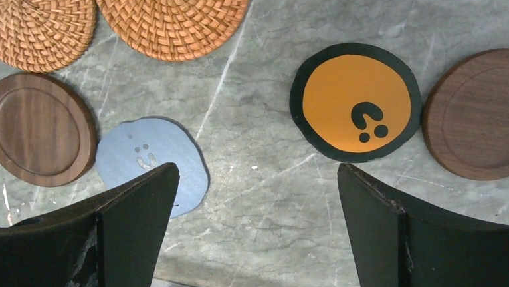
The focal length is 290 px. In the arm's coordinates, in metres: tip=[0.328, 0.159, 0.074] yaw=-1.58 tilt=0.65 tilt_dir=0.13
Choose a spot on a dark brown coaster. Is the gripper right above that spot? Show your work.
Dark brown coaster: at (483, 125)
Where the gripper would land: (270, 138)
Error right in the image ≈ 0.145 m
Error up in the image ≈ 0.013 m
Image right, in the arm's axes = (cos(yaw), sin(yaw)) = (cos(-1.58), sin(-1.58)) = (-0.009, -1.000)
Image up, in the arm's axes = (-sin(yaw), cos(yaw)) = (1.000, -0.009)
Move = error right × image right + error up × image up = 0.145 × (-0.009, -1.000) + 0.013 × (1.000, -0.009) = (0.012, -0.145) m
Goal = tip + move = (0.328, 0.159) + (0.012, -0.145) = (0.340, 0.014) m
Distance to move = √(0.012² + (-0.145)²) = 0.145 m
Lined up (within 0.02 m)? 0.145 ≥ 0.02, so no
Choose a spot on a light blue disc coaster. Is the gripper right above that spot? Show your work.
Light blue disc coaster: at (148, 142)
Where the gripper would land: (270, 138)
Error right in the image ≈ -0.093 m
Error up in the image ≈ -0.005 m
Image right, in the arm's axes = (cos(yaw), sin(yaw)) = (cos(-1.58), sin(-1.58)) = (-0.009, -1.000)
Image up, in the arm's axes = (-sin(yaw), cos(yaw)) = (1.000, -0.009)
Move = error right × image right + error up × image up = -0.093 × (-0.009, -1.000) + (-0.005) × (1.000, -0.009) = (-0.004, 0.093) m
Goal = tip + move = (0.328, 0.159) + (-0.004, 0.093) = (0.324, 0.252) m
Distance to move = √((-0.004)² + 0.093²) = 0.093 m
Lined up (within 0.02 m)? 0.093 ≥ 0.02, so no
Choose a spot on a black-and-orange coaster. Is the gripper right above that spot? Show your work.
Black-and-orange coaster: at (355, 98)
Where the gripper would land: (270, 138)
Error right in the image ≈ 0.059 m
Error up in the image ≈ 0.030 m
Image right, in the arm's axes = (cos(yaw), sin(yaw)) = (cos(-1.58), sin(-1.58)) = (-0.009, -1.000)
Image up, in the arm's axes = (-sin(yaw), cos(yaw)) = (1.000, -0.009)
Move = error right × image right + error up × image up = 0.059 × (-0.009, -1.000) + 0.030 × (1.000, -0.009) = (0.029, -0.059) m
Goal = tip + move = (0.328, 0.159) + (0.029, -0.059) = (0.357, 0.100) m
Distance to move = √(0.029² + (-0.059)²) = 0.066 m
Lined up (within 0.02 m)? 0.066 ≥ 0.02, so no
